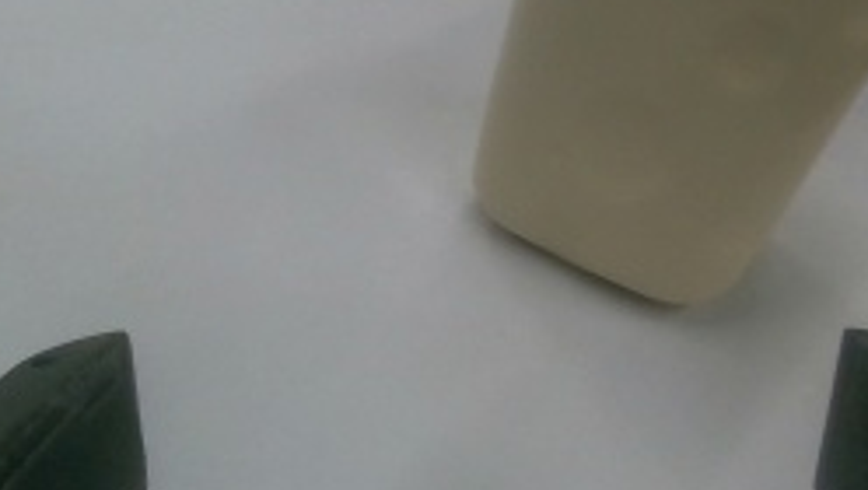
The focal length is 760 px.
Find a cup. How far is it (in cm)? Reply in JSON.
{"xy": [698, 89], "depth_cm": 16.6}
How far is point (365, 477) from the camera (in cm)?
16.2
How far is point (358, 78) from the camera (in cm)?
27.8
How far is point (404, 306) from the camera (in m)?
0.200
